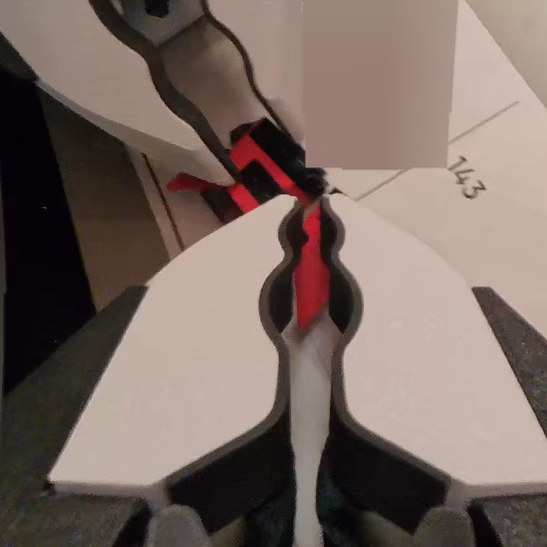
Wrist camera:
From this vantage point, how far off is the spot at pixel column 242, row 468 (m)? About 0.072 m.
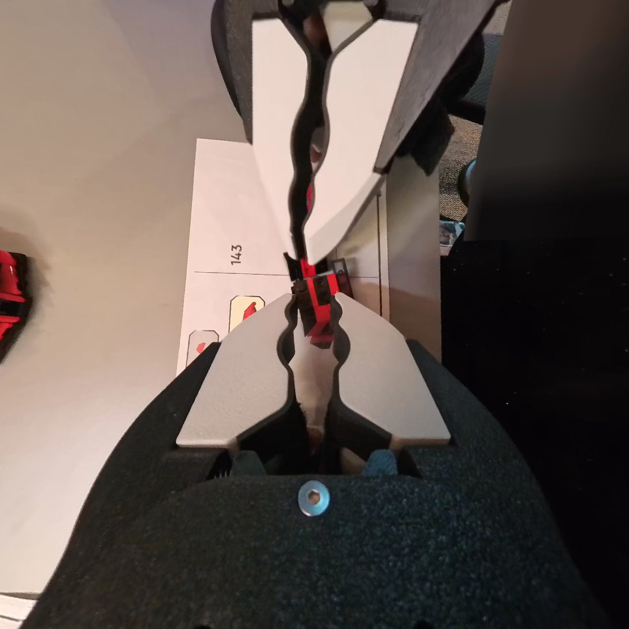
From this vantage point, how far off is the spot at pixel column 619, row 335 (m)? About 0.154 m.
